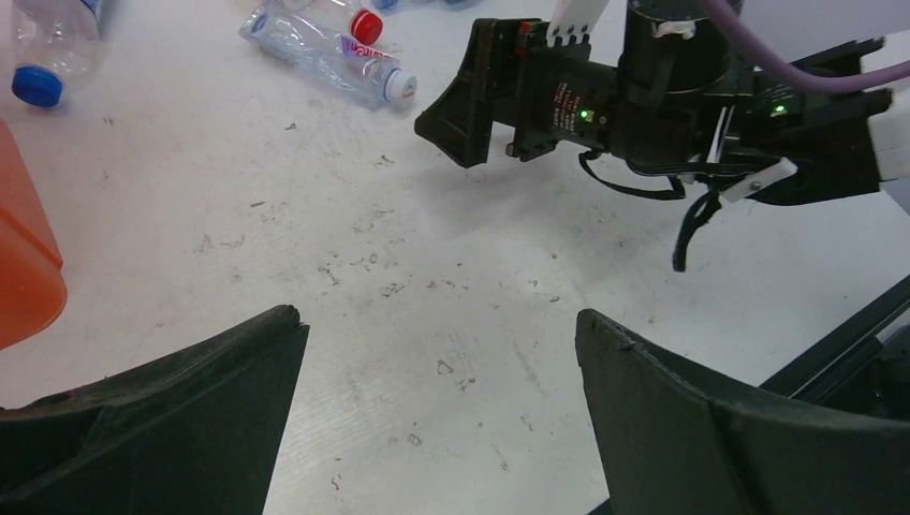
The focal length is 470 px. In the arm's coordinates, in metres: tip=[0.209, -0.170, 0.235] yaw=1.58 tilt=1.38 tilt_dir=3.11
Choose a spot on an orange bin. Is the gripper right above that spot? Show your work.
Orange bin: at (32, 290)
Where the gripper would land: (379, 424)
Gap right in the picture ≈ -0.235 m
Gap up in the picture ≈ 0.066 m
Picture right, in the arm's axes = (cos(yaw), sin(yaw)) = (cos(1.58), sin(1.58)) = (-0.009, 1.000)
Picture up, in the arm's axes = (-sin(yaw), cos(yaw)) = (-1.000, -0.009)
Move = gap right × picture right + gap up × picture up = -0.235 × (-0.009, 1.000) + 0.066 × (-1.000, -0.009) = (-0.064, -0.236) m
New position = tip + move = (0.209, -0.170) + (-0.064, -0.236) = (0.145, -0.406) m
Length of the move = √((-0.064)² + (-0.236)²) = 0.245 m
Lined up (within 0.02 m)? 0.245 ≥ 0.02, so no
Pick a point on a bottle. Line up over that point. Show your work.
Bottle: at (349, 67)
Where the gripper would land: (379, 424)
Gap right in the picture ≈ -0.064 m
Gap up in the picture ≈ 0.353 m
Picture right, in the arm's axes = (cos(yaw), sin(yaw)) = (cos(1.58), sin(1.58)) = (-0.009, 1.000)
Picture up, in the arm's axes = (-sin(yaw), cos(yaw)) = (-1.000, -0.009)
Move = gap right × picture right + gap up × picture up = -0.064 × (-0.009, 1.000) + 0.353 × (-1.000, -0.009) = (-0.352, -0.067) m
New position = tip + move = (0.209, -0.170) + (-0.352, -0.067) = (-0.143, -0.237) m
Length of the move = √((-0.352)² + (-0.067)²) = 0.358 m
Lined up before moving (within 0.02 m)? 0.358 ≥ 0.02, so no
